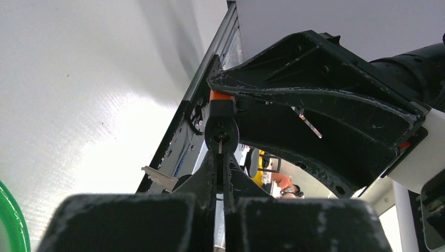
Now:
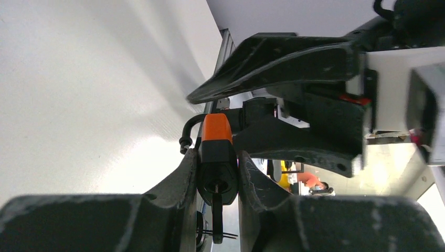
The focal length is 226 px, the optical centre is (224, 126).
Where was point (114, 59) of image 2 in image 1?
out of view
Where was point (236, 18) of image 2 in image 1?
out of view
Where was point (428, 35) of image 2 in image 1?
out of view
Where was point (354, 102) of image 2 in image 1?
moved
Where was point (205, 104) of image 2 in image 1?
[197, 69]
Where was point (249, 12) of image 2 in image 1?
out of view
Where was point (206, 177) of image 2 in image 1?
moved
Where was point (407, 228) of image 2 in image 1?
on the gripper
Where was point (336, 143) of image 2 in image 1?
moved
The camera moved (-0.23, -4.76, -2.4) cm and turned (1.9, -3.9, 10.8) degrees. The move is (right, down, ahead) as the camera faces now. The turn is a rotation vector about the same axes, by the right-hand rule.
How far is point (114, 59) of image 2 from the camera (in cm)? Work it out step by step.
In image 1: out of view, so can't triangulate
Estimated depth ≈ 28.3 cm
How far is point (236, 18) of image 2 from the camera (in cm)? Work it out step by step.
In image 1: out of view, so can't triangulate
Estimated depth ≈ 64.4 cm
